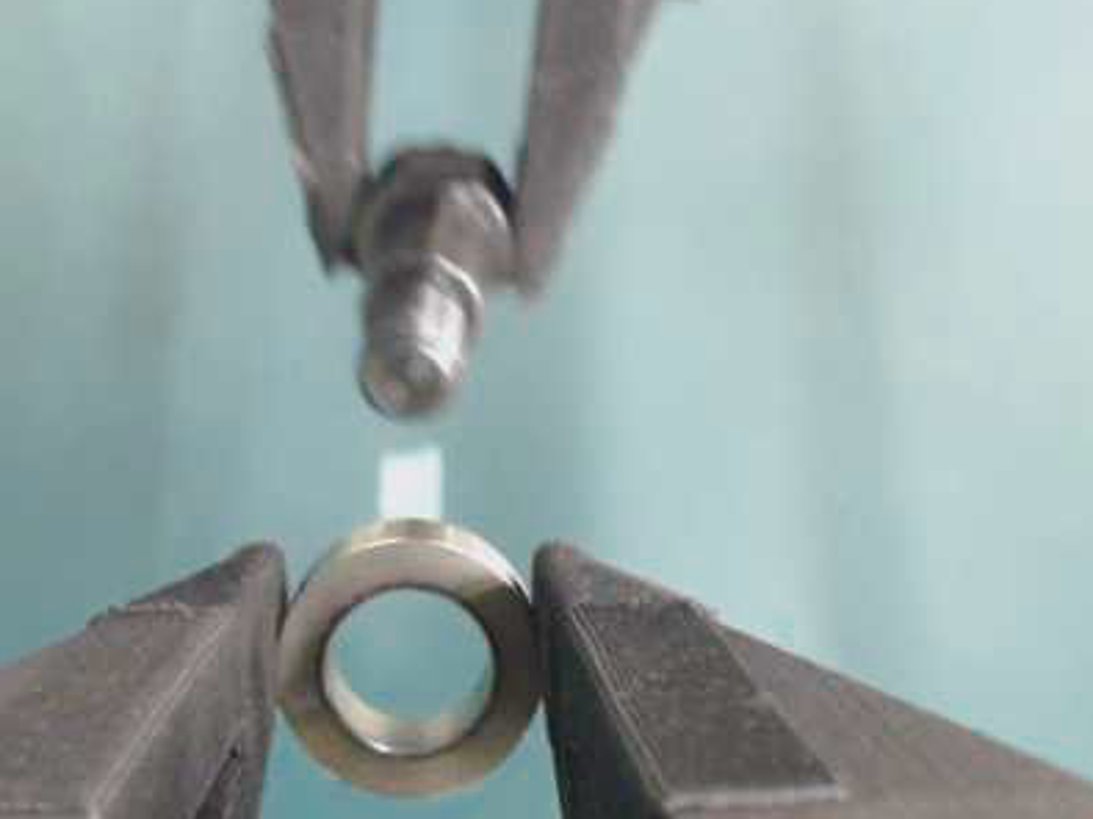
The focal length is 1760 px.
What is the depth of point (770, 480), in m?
0.33
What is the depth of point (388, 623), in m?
0.30
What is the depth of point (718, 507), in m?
0.33
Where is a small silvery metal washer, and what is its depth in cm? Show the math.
Position in the image: (383, 751)
Opposite edges: (410, 521), (410, 795)
Apparent size = 795 - 521 = 274 px
Physical size ≈ 2.5 cm
Depth = focal length · physical size / apparent size = 1760 · 2.5 / 274 = 16.1 cm
